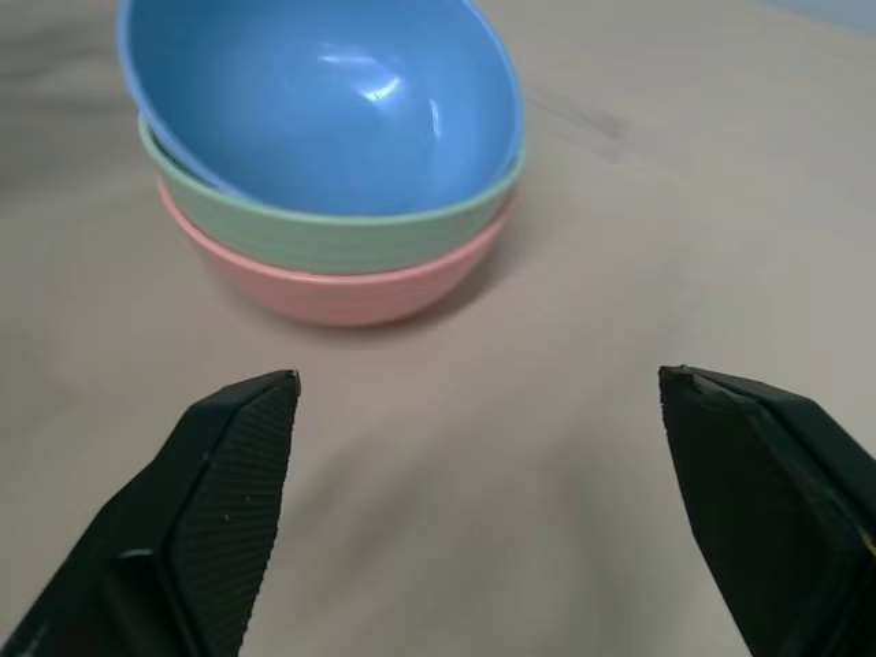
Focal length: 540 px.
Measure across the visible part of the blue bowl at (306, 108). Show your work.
True size: about 13.7 cm
Edge pixels: (138, 108), (522, 108)
Apparent size = 522 - 138 = 384 px
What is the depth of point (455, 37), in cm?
23.2
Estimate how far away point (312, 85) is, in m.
0.243
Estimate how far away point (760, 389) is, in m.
0.077
